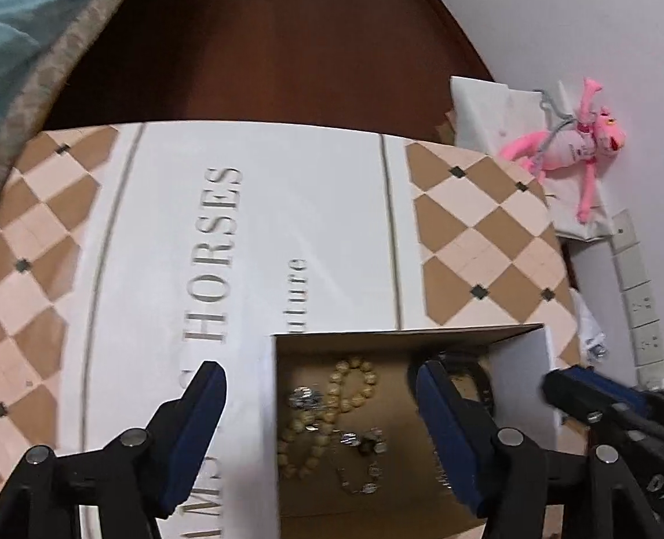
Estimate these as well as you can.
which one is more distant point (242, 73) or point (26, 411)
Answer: Point (242, 73).
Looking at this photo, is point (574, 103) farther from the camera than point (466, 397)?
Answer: Yes.
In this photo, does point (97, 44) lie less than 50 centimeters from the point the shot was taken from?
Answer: No.
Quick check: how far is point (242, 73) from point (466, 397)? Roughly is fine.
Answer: 102 centimeters.
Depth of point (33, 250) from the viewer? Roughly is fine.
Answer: 22 centimeters.
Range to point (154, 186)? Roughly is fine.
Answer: 26 centimeters.
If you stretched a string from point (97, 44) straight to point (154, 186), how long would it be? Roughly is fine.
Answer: 119 centimeters.
